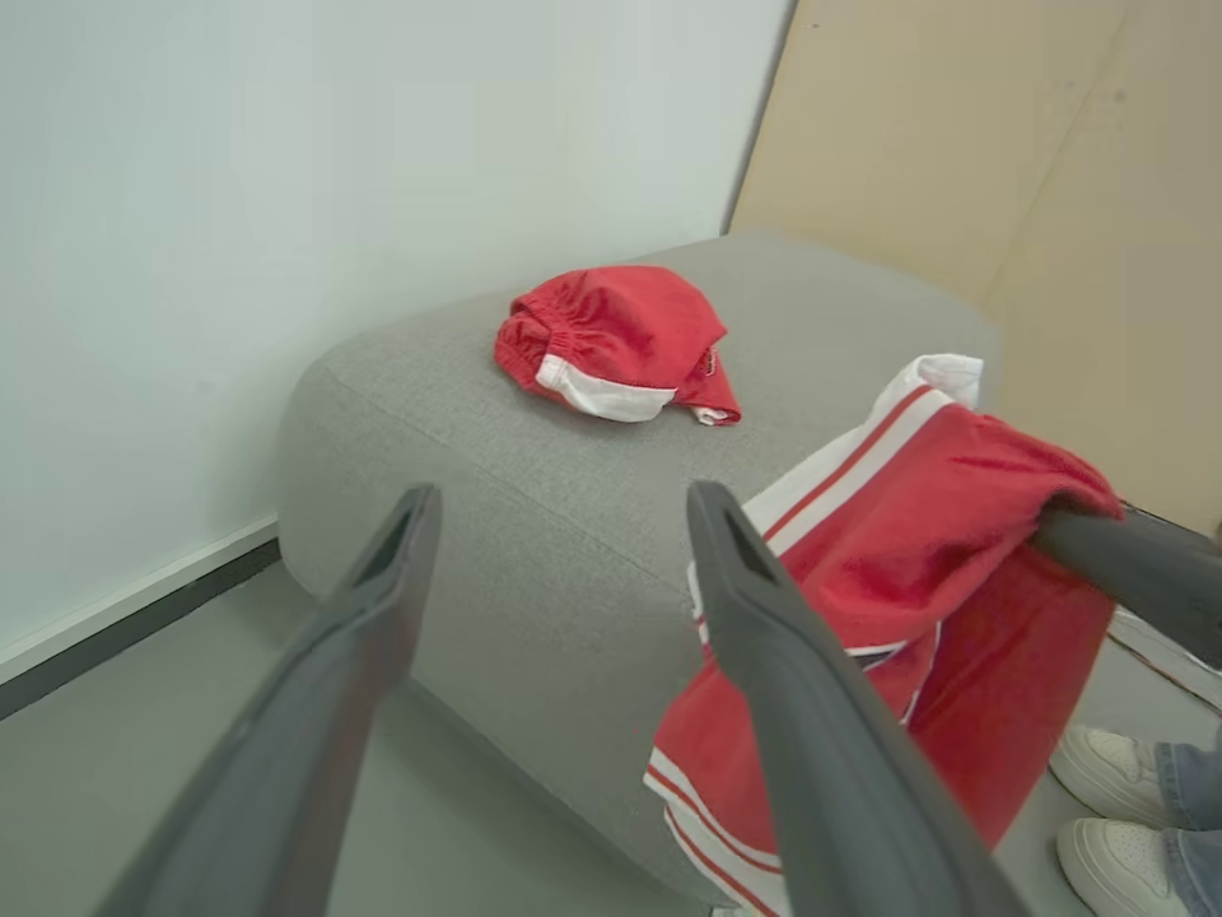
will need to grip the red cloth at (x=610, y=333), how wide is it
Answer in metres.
0.180 m

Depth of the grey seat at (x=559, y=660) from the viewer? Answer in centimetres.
43.8 cm

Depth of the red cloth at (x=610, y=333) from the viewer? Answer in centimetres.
48.6 cm

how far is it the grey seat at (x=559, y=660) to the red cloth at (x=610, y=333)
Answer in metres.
0.254 m

